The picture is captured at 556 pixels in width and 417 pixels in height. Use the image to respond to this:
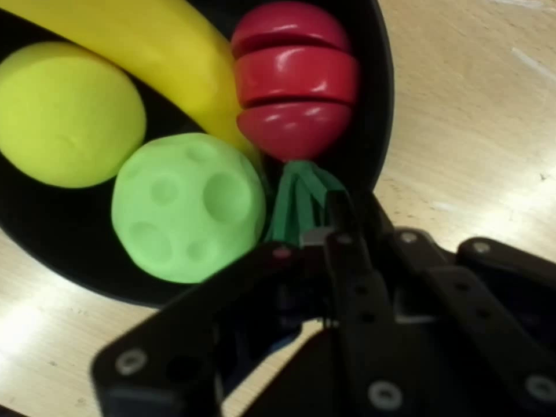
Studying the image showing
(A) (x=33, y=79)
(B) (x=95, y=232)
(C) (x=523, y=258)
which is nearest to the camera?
(C) (x=523, y=258)

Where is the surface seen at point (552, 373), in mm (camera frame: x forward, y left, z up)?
(69, -45, -27)

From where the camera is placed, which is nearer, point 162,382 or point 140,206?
point 162,382

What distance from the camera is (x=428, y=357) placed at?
0.082 meters

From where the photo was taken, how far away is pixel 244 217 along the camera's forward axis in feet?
0.558

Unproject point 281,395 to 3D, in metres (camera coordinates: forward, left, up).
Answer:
(0.076, -0.001, -0.034)

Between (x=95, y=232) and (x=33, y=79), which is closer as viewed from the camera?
(x=33, y=79)

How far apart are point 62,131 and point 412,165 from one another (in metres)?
0.165

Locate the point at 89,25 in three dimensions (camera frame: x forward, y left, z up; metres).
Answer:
(0.154, 0.067, 0.065)

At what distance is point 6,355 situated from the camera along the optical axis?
27.4 centimetres

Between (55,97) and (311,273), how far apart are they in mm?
116

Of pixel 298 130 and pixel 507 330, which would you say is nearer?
pixel 507 330

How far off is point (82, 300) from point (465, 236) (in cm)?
22.7

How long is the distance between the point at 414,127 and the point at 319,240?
0.383ft

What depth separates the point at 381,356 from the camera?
0.074 metres

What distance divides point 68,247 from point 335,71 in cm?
13.8

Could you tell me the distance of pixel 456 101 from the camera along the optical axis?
214 millimetres

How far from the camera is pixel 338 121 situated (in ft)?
0.553

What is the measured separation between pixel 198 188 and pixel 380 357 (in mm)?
105

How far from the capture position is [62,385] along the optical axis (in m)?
0.278

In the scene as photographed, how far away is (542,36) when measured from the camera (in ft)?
0.667

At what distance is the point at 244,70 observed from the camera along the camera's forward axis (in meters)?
0.166

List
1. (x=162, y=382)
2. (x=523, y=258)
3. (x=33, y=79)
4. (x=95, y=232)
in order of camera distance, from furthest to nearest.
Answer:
(x=95, y=232)
(x=33, y=79)
(x=523, y=258)
(x=162, y=382)
